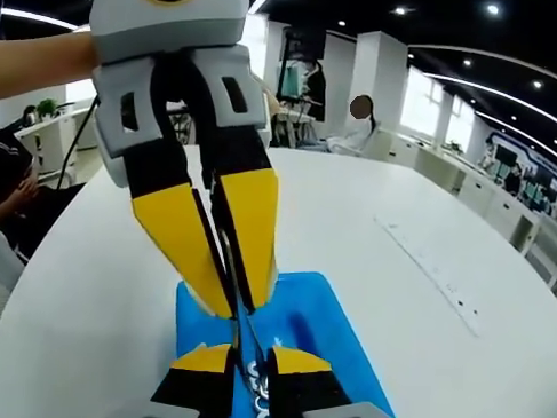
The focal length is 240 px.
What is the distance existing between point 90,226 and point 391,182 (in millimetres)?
781

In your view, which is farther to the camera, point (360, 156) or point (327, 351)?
point (360, 156)

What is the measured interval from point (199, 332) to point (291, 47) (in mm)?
2064

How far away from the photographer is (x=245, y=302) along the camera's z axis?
80mm

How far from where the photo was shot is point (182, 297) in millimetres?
158

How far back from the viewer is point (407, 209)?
0.539 metres

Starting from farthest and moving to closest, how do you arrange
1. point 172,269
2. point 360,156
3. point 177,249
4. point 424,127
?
point 424,127 → point 360,156 → point 172,269 → point 177,249

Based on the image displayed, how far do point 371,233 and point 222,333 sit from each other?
12.02 inches

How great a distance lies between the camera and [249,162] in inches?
3.51

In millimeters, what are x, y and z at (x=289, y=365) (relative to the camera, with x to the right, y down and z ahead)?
(6, 61, 81)

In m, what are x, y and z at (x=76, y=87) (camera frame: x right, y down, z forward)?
(-3.496, -2.377, 2.790)

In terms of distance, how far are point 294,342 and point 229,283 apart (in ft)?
0.482

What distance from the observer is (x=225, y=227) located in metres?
0.086

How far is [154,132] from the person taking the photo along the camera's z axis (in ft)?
0.268

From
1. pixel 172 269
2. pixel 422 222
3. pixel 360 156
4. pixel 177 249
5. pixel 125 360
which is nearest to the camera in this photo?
pixel 177 249

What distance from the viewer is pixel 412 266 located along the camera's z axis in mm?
329

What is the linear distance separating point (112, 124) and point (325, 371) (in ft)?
0.424

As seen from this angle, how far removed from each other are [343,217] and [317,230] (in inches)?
3.32

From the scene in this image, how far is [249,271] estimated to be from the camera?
0.079 metres

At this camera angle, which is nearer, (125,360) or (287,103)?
(125,360)

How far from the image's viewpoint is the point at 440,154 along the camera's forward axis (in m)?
2.589

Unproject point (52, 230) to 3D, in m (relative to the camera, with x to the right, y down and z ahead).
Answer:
(-0.349, 0.021, 0.252)

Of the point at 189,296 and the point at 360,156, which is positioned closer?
the point at 189,296
